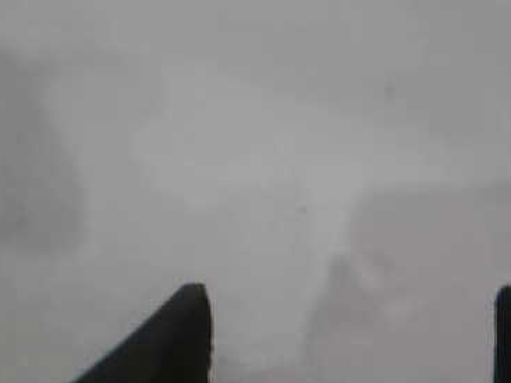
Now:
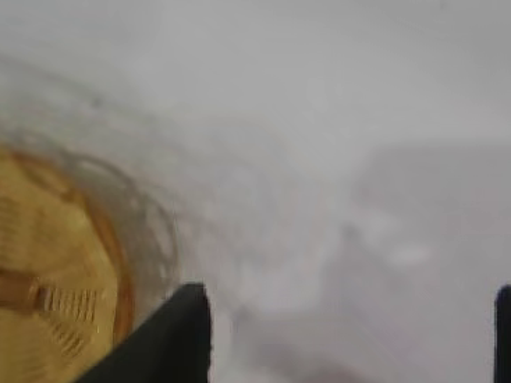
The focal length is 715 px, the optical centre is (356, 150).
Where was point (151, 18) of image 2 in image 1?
[80, 130]
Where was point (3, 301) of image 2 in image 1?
out of view
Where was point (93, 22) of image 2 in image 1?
[19, 140]
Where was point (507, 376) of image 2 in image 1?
on the gripper
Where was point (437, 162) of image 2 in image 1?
[399, 263]
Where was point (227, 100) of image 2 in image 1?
[166, 213]
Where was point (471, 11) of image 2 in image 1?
[421, 97]
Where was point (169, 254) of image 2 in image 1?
out of view
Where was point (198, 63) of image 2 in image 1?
[133, 174]
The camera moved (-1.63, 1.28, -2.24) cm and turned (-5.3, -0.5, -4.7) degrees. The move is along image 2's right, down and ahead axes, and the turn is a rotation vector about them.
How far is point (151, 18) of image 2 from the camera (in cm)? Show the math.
In image 1: (80, 130)
Lens distortion: small
Without the rotation = (80, 130) rotated by (5.3, 0.5, 4.7) degrees = (90, 41)
Parallax in x = 90 − 151 = -61 px
Pixels from centre = 90 − 356 = -266 px
Depth = (focal length × move right − pixels from centre × move ahead) ÷ parallax = (715 × (-1.63) − (-266) × (-2.24)) ÷ (-61) = (-1165.45 − 595.84) ÷ (-61) = -1761.29 ÷ (-61) = 28.9 cm
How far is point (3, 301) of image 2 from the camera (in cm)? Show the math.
In image 1: out of view, so can't triangulate
Estimated depth ≈ 28.2 cm
